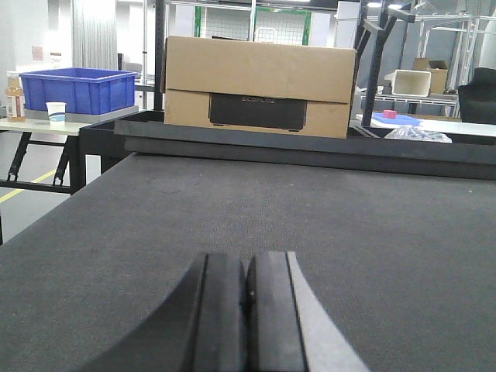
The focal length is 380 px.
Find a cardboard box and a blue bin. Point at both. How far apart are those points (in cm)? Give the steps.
Cardboard box: at (260, 86), depth ≈ 93.1 cm
Blue bin: at (78, 88), depth ≈ 146.0 cm
Gap in the image plane ≈ 66.5 cm
Depth gap = 146.0 − 93.1 = 52.9 cm
Straight-line distance = √(gap in the image plane² + depth gap²) = √(66.5² + 52.9²) = 85.0 cm
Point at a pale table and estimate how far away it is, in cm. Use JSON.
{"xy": [31, 123], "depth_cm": 142.1}
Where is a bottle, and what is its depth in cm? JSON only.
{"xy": [14, 96], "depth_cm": 140.0}
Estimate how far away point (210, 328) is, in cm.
8.0
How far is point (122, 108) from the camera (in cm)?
171.7
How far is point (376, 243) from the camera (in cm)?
55.8
